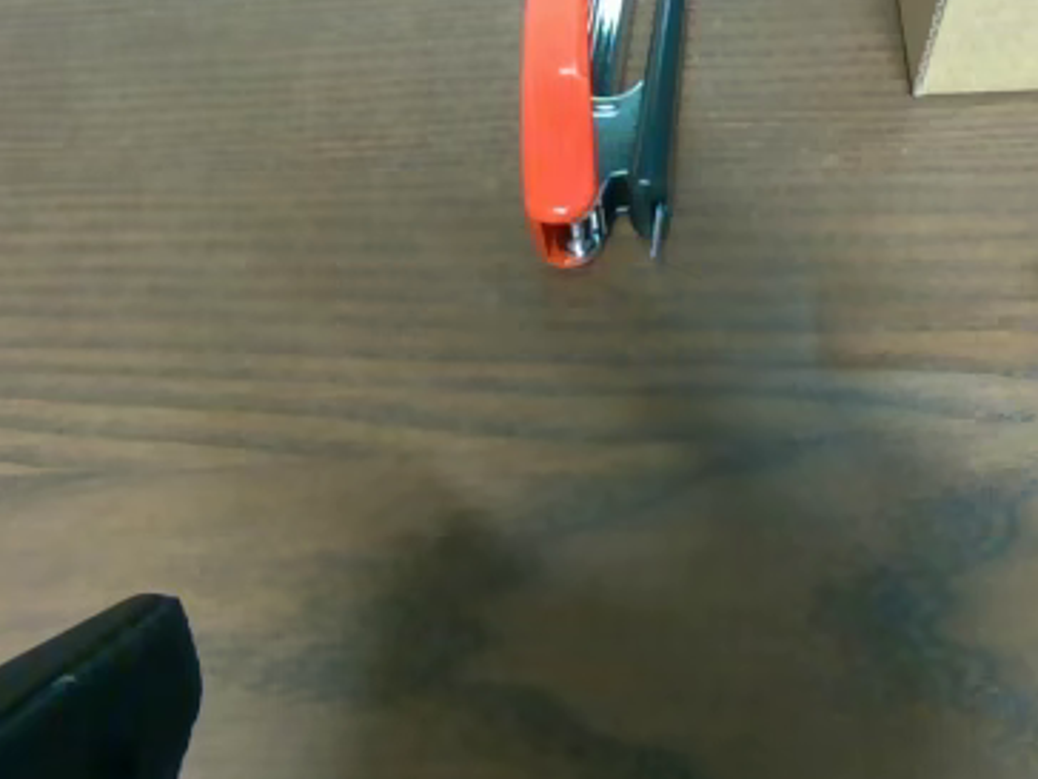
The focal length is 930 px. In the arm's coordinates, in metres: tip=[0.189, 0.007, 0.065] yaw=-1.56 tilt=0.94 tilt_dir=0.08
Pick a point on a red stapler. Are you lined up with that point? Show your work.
Red stapler: at (594, 124)
Going straight down, the gripper lands at: (645, 712)
Gap right in the picture ≈ -0.010 m
Gap up in the picture ≈ 0.115 m
Picture right, in the arm's axes = (cos(yaw), sin(yaw)) = (cos(-1.56), sin(-1.56)) = (0.011, -1.000)
Picture up, in the arm's axes = (-sin(yaw), cos(yaw)) = (1.000, 0.011)
Move = gap right × picture right + gap up × picture up = -0.010 × (0.011, -1.000) + 0.115 × (1.000, 0.011) = (0.115, 0.011) m
Target = tip + move = (0.189, 0.007) + (0.115, 0.011) = (0.304, 0.018) m
Distance to move = √(0.115² + 0.011²) = 0.116 m
Lined up (within 0.02 m)? 0.116 ≥ 0.02, so no
